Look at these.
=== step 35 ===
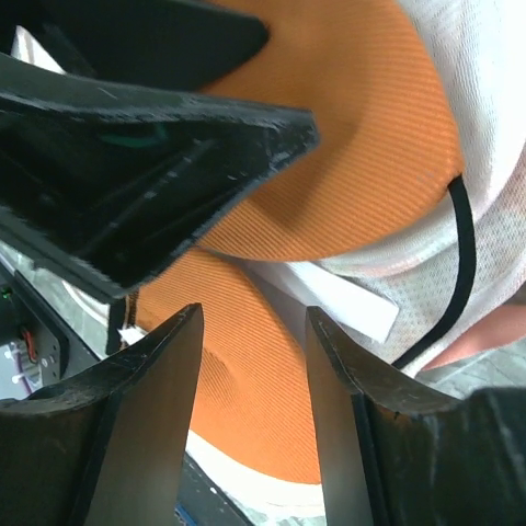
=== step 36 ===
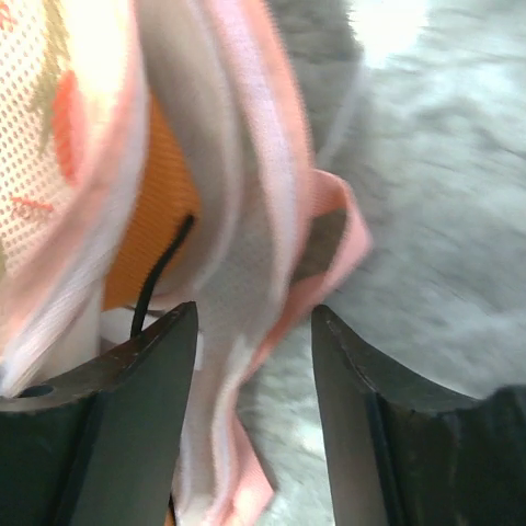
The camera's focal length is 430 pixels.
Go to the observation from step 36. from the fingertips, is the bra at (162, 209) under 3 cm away no
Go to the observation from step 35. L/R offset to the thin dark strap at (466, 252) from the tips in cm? right 7.0 cm
